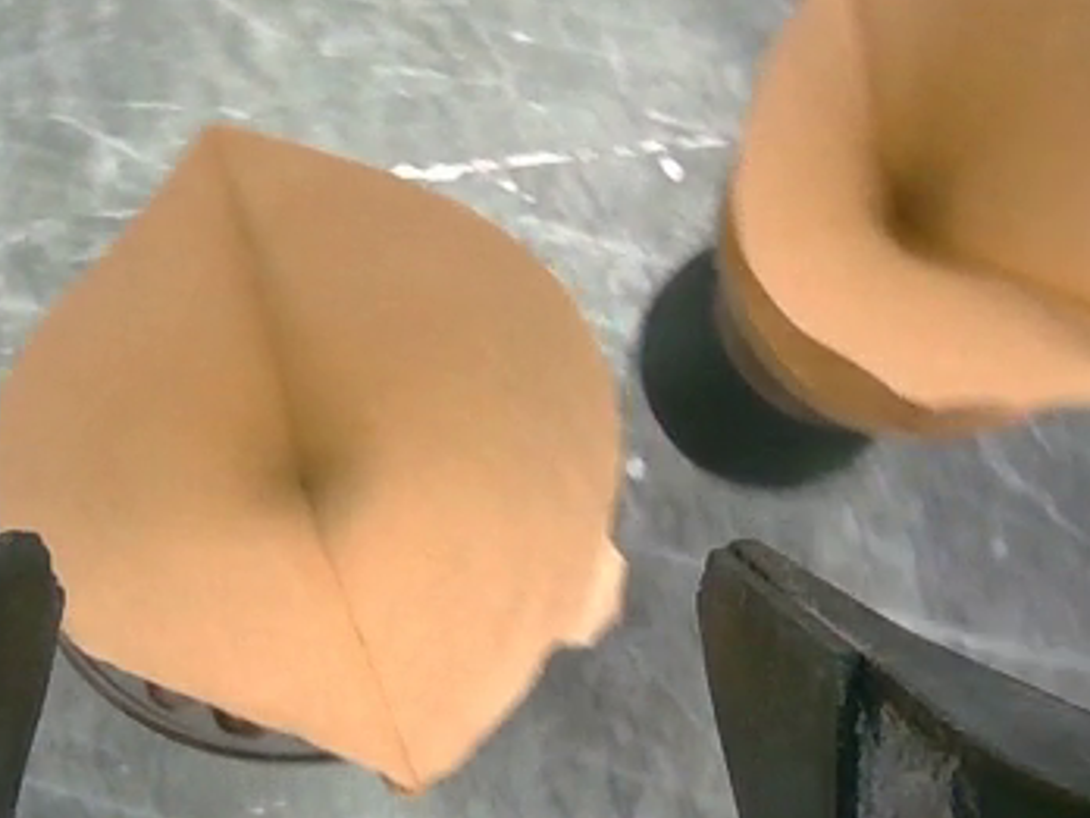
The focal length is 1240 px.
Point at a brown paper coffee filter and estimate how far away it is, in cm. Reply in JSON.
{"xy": [308, 443], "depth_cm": 28.6}
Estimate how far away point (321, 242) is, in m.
0.235
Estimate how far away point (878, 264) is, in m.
0.262
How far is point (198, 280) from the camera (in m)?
0.232
